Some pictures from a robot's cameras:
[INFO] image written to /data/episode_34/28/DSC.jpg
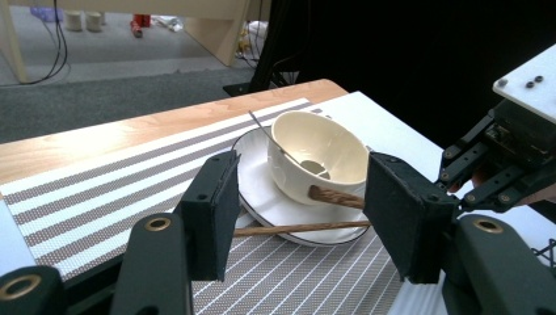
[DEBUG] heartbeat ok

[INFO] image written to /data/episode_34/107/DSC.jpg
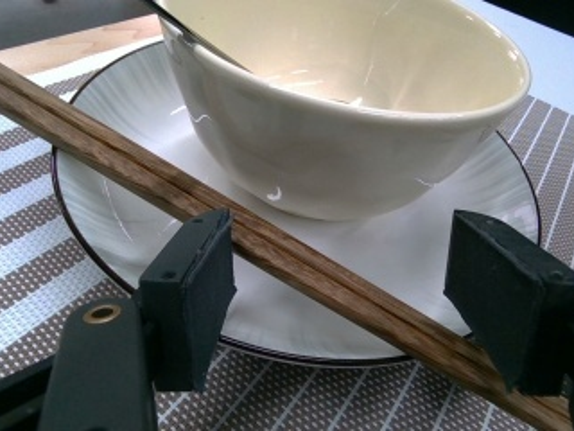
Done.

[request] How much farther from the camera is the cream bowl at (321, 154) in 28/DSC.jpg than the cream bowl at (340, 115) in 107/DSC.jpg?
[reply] 28.0 cm
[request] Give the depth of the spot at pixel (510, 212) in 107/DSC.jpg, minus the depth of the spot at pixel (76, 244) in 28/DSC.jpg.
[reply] -7.3 cm
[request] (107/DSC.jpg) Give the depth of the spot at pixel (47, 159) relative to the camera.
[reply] approx. 16.4 cm
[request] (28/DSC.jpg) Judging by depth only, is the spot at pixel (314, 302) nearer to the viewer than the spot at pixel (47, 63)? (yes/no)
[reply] yes
